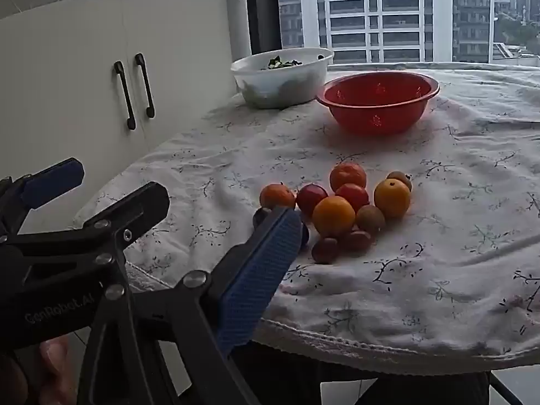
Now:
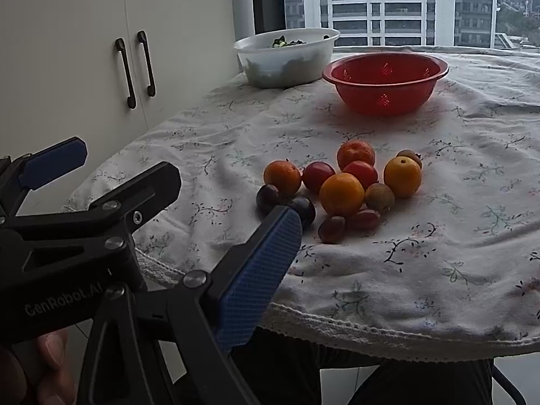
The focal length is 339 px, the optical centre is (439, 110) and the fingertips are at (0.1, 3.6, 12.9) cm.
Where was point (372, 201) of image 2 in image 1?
[363, 222]
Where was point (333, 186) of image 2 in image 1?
[326, 208]
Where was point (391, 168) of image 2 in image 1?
[380, 190]
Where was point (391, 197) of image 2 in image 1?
[381, 219]
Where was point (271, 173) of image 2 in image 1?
[266, 196]
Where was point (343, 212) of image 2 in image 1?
[335, 233]
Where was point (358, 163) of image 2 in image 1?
[349, 186]
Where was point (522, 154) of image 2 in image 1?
[511, 172]
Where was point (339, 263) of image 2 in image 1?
[331, 282]
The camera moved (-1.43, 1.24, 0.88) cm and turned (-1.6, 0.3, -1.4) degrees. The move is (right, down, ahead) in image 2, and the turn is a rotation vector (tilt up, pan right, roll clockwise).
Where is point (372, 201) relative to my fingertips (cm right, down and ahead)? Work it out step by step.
In image 1: (363, 222)
Lens distortion: too large to triangulate
Estimated depth: about 27.7 cm
Right of the camera: about -5.7 cm
Down from the camera: about 7.7 cm
From the fingertips = (right, down, depth) - fingertips = (-5.7, 7.7, 27.7) - (0.1, 3.6, 12.9) = (-5.8, 4.1, 14.8) cm
Between the fingers? no
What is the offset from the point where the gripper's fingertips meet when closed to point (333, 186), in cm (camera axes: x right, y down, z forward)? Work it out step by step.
In image 1: (326, 208)
Lens distortion: too large to triangulate
Estimated depth: about 26.7 cm
Right of the camera: about -8.8 cm
Down from the camera: about 6.2 cm
From the fingertips = (right, down, depth) - fingertips = (-8.8, 6.2, 26.7) - (0.1, 3.6, 12.9) = (-8.9, 2.6, 13.8) cm
Between the fingers? no
